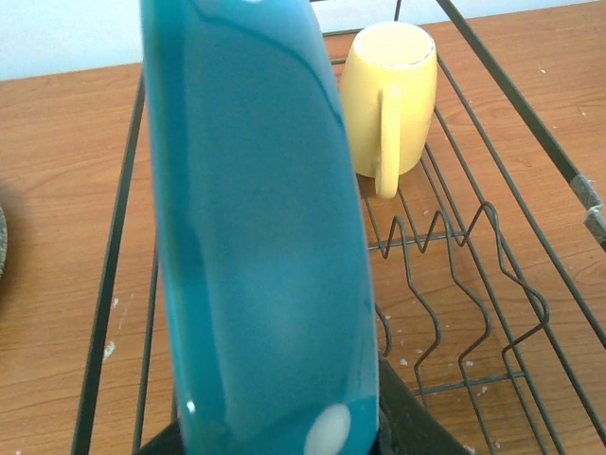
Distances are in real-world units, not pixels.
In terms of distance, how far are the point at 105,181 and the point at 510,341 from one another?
1.252 feet

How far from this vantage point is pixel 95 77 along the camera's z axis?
1.539 feet

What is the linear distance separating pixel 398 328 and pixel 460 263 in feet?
0.256

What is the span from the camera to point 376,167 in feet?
0.988

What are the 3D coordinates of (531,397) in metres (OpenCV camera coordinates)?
(0.151, 0.113, 0.241)

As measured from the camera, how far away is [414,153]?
315 millimetres

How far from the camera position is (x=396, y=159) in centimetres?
27.2

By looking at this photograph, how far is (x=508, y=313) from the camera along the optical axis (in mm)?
273

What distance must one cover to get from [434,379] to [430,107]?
0.199 metres

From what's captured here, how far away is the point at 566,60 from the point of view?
1.444 feet

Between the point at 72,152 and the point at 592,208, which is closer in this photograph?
the point at 592,208

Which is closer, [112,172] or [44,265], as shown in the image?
[44,265]

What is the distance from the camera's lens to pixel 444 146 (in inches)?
14.61

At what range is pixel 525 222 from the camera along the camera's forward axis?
317mm

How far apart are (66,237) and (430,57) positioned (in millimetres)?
337

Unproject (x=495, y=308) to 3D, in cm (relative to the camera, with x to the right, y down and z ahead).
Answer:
(14.4, 6.2, 27.4)

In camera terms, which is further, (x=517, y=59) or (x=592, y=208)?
(x=517, y=59)

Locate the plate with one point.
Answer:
(256, 237)
